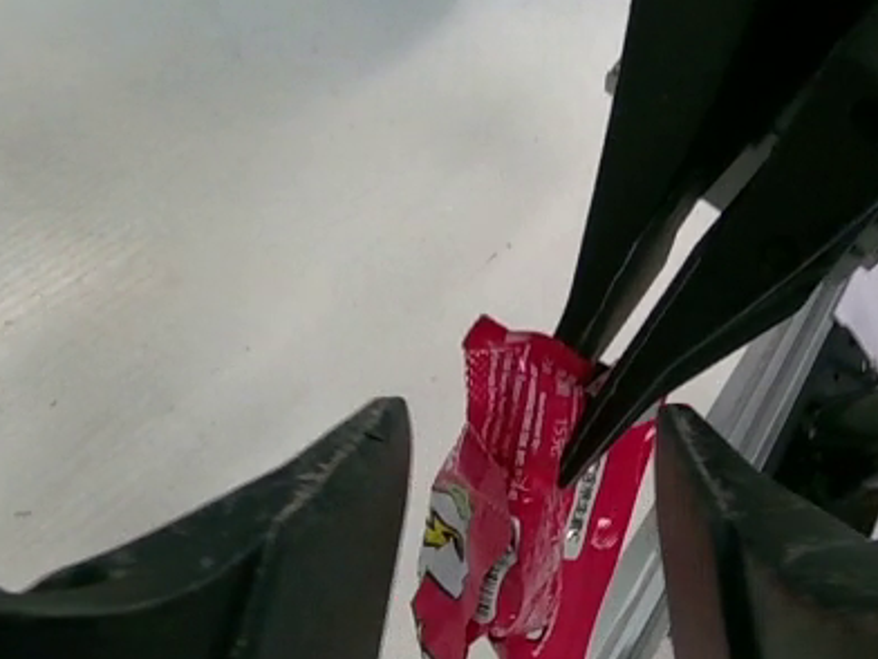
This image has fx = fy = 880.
The separation between the fingertips and the chip bag at pixel (520, 554) measures 4.0 centimetres.
